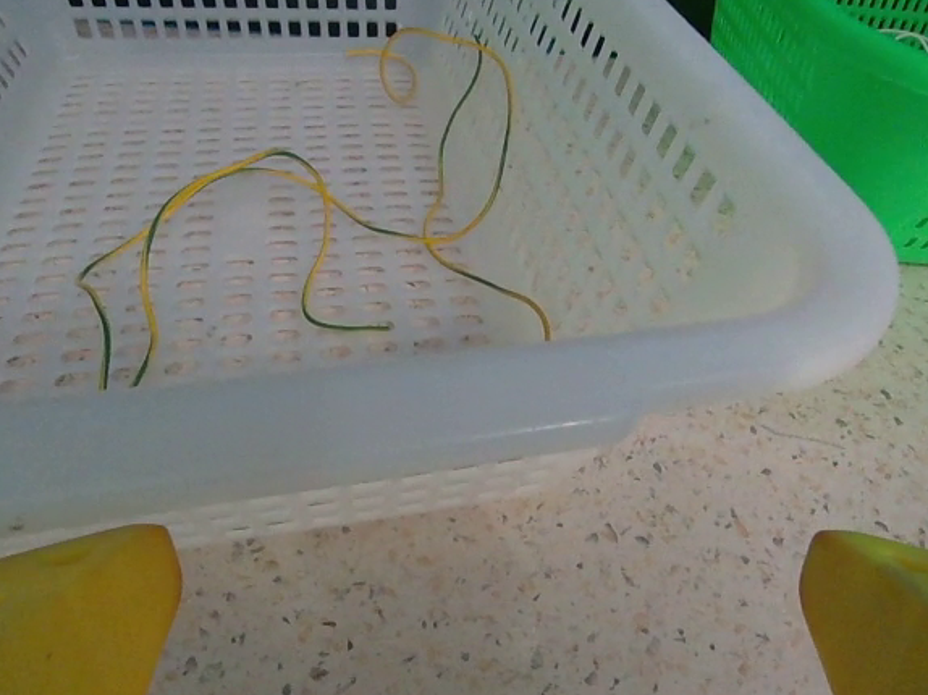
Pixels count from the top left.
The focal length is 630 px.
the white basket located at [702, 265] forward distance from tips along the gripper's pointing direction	6.5 centimeters
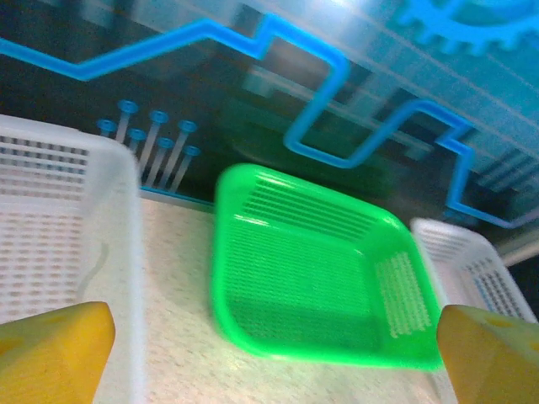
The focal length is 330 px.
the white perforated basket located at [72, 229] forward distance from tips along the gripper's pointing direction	26.5 centimeters
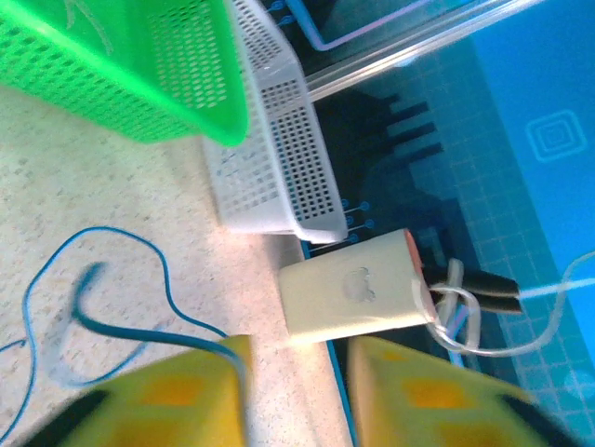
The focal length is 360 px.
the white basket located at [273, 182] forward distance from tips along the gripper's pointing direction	29.4 centimeters
